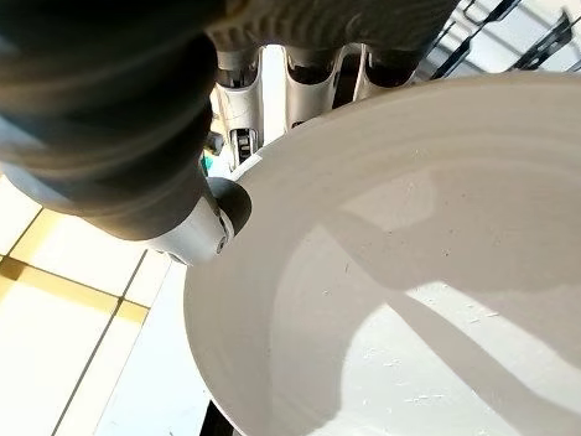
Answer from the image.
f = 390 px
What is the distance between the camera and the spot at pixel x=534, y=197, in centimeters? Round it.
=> It's roughly 14 centimeters from the lens.
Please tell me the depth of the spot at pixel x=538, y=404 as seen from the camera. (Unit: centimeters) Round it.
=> I'd say 16 centimeters.
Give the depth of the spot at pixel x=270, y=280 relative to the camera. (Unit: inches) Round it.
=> The camera is 6 inches from the spot at pixel x=270, y=280.
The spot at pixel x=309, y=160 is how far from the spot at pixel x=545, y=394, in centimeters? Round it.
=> They're about 14 centimeters apart.
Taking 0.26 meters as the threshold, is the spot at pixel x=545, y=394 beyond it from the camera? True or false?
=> false
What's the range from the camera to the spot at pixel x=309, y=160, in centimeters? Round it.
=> The depth is 12 centimeters.
